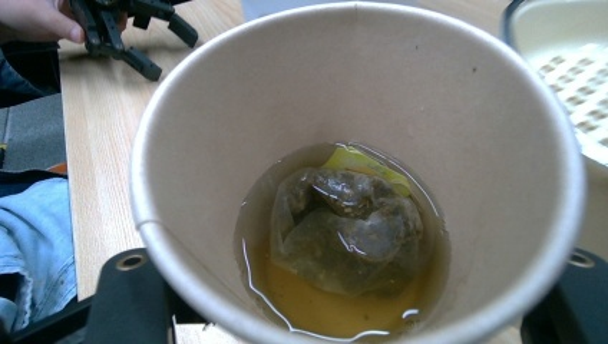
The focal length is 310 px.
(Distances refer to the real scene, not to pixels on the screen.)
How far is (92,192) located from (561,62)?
0.34 m

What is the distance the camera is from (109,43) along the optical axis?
341mm

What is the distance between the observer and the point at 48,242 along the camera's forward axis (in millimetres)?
278

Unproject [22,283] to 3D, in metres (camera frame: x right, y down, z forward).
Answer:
(-0.204, 0.081, 0.225)

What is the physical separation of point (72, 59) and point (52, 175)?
16.2 cm

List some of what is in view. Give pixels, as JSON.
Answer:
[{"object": "cup", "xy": [344, 108]}, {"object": "wet tea bag", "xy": [344, 230]}]

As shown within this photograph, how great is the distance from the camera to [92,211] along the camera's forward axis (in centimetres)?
25.2

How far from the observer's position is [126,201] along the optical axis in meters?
0.26

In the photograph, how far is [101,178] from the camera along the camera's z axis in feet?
0.90

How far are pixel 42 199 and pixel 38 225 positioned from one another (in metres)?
0.03

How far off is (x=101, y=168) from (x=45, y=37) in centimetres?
22.0

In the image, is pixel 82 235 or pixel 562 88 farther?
pixel 82 235

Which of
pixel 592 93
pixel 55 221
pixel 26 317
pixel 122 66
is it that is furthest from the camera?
pixel 122 66

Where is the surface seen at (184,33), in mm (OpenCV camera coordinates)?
(-157, -182, 409)

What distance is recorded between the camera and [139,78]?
381 mm

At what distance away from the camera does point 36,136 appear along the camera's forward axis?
135.5 cm

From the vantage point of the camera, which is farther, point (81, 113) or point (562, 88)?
point (81, 113)

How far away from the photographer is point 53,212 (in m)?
0.29
